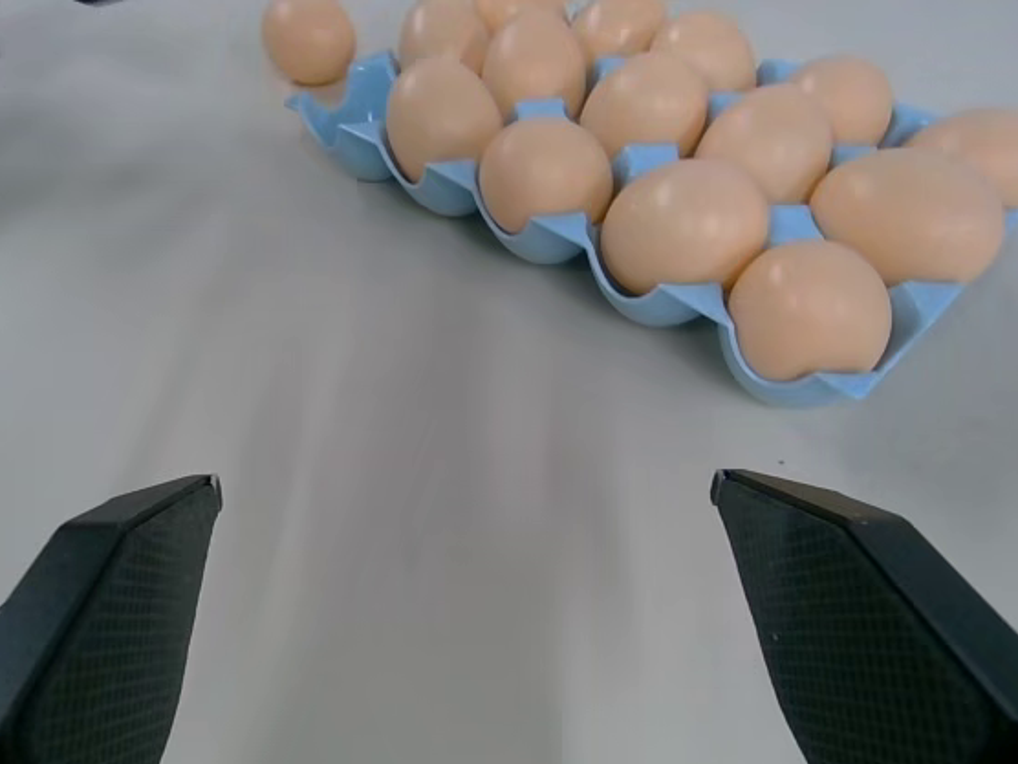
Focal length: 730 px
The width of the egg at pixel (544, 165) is 4.1 cm.
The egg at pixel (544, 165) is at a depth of 22.1 cm.
